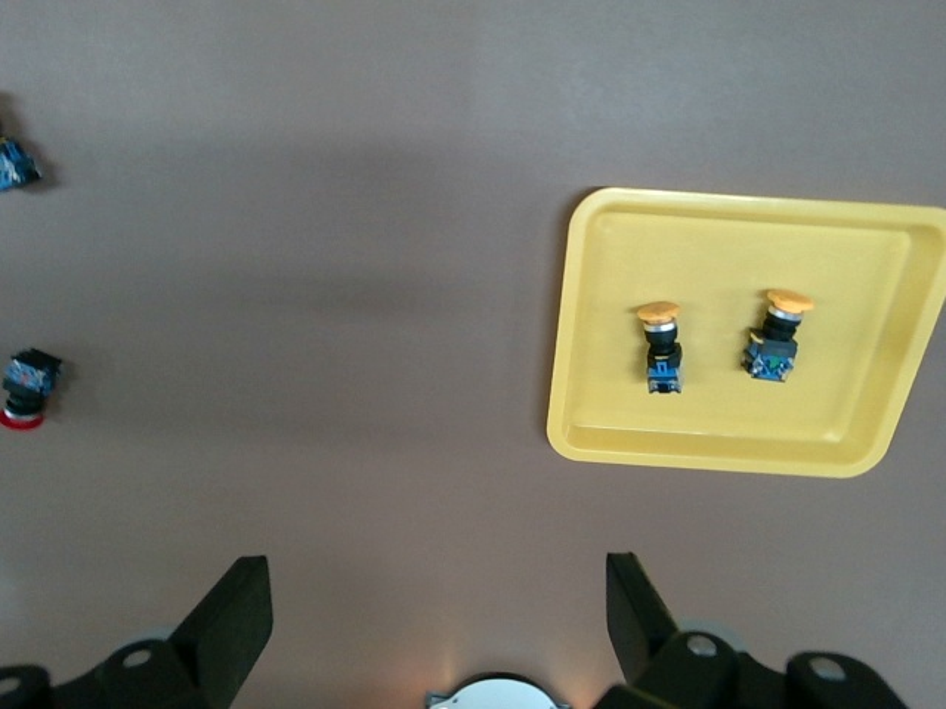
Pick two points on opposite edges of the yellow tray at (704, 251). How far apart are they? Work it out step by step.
True span ≈ 26.2 cm
Edges: (739, 471), (756, 198)
Span in the image = √((756 - 739)² + (471 - 198)²) = 274 px
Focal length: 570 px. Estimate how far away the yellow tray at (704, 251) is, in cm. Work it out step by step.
Distance = focal length · true span / span in the image = 570 · 26.2 / 274 = 54.5 cm
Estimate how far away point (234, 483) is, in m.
0.630
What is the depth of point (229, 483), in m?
0.630
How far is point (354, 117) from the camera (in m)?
0.483
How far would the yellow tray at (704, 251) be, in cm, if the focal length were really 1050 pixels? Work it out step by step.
Distance = focal length · true span / span in the image = 1050 · 26.2 / 274 = 100.4 cm
